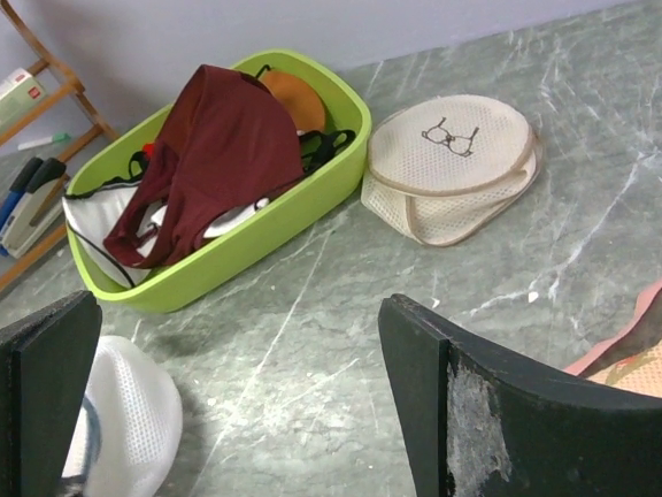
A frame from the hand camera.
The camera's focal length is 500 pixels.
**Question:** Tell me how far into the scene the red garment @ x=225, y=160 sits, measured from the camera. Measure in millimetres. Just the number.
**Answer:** 550

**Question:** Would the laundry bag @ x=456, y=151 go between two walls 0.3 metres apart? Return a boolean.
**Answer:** true

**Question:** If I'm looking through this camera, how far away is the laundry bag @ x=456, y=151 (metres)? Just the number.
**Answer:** 0.504

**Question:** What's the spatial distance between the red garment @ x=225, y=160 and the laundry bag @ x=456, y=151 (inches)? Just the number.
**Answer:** 9.5

